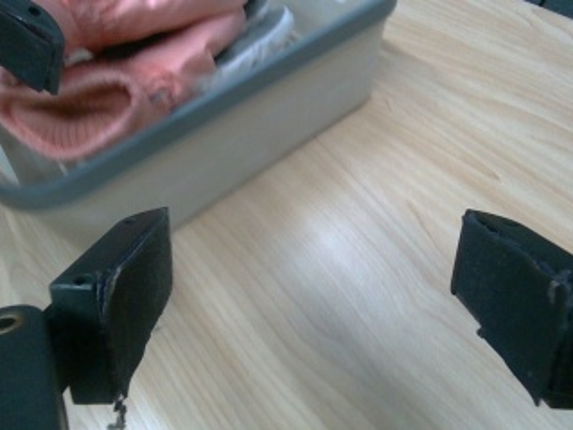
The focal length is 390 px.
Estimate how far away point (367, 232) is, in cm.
24.3
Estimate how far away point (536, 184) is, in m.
0.249
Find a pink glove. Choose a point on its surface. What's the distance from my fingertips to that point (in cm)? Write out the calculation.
Where the fingertips would meet: at (304, 245), depth ≈ 11.2 cm
Pink glove: at (119, 94), depth ≈ 21.0 cm
Forward = object depth - fingertip depth = 21.0 - 11.2 = 9.8 cm
Right of the fingertips ≈ -9.2 cm
Down from the fingertips ≈ -7.4 cm
Straight-line distance = √(forward² + right² + down²) = √(9.8² + (-9.2)² + (-7.4)²) = 15.3 cm
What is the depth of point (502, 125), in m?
0.279
